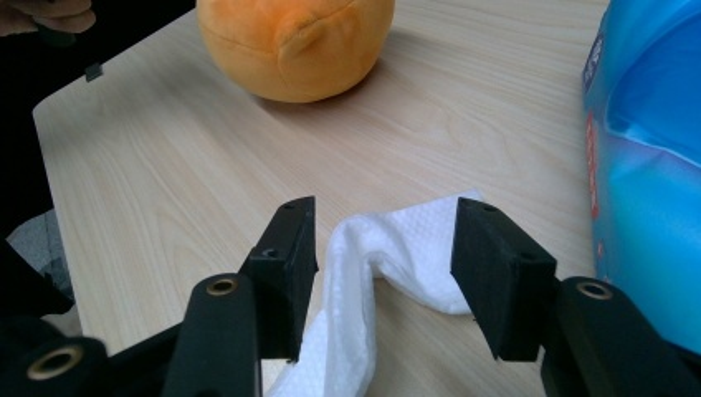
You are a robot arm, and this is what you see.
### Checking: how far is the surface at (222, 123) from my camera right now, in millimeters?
305mm

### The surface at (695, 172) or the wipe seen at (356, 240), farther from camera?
the wipe seen at (356, 240)

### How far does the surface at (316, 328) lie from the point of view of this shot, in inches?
6.5in

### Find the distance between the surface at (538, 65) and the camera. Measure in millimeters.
239mm

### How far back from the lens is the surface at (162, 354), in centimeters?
6.4cm

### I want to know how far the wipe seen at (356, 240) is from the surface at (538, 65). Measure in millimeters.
178mm

